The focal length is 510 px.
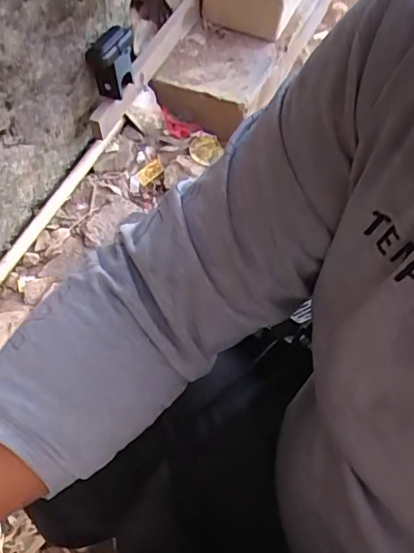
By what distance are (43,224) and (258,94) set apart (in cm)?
58.4

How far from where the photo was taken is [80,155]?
112.1 centimetres

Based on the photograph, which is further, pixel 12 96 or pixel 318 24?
pixel 318 24

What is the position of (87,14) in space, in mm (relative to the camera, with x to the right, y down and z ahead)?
(-233, -504, 1059)

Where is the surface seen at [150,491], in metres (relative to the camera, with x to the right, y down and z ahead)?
(-0.041, 0.157, 0.361)

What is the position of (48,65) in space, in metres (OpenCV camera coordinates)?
(-0.285, -0.376, 0.968)

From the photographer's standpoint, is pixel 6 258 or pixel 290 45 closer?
pixel 6 258

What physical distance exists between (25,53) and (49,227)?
0.303 m

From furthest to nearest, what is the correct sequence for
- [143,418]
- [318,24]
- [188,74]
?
1. [318,24]
2. [188,74]
3. [143,418]

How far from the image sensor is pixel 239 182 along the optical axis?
0.311 m

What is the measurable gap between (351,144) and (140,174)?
3.092ft

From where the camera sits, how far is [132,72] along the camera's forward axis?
115.3 cm

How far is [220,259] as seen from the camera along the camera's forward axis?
30.8cm

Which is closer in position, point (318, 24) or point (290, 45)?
point (290, 45)

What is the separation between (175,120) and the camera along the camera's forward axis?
1.222 metres

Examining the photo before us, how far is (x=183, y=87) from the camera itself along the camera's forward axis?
4.094 ft

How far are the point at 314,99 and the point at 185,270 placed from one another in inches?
4.64

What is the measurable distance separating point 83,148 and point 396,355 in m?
0.990

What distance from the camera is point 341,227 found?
281 millimetres

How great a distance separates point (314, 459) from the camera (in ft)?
1.108

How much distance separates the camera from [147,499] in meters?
0.358

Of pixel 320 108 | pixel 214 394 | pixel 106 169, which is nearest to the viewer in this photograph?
pixel 320 108

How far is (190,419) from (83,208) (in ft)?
2.517
